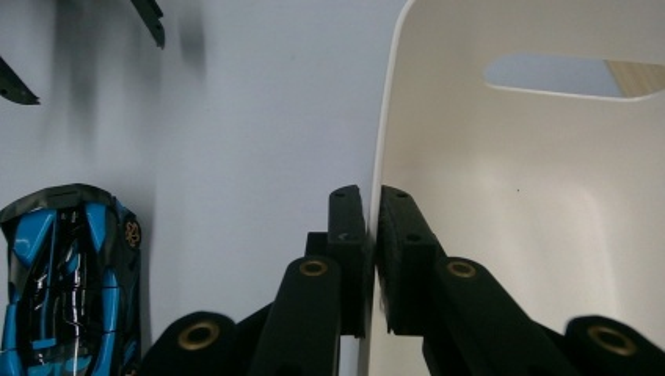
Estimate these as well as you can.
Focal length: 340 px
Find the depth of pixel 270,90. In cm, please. approximately 27.0 cm
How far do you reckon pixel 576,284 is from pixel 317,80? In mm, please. approximately 231 mm
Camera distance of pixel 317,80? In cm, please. approximately 27.2 cm
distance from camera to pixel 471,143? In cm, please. approximately 22.7 cm
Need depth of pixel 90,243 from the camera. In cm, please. approximately 20.3 cm
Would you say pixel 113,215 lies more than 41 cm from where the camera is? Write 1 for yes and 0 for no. 0
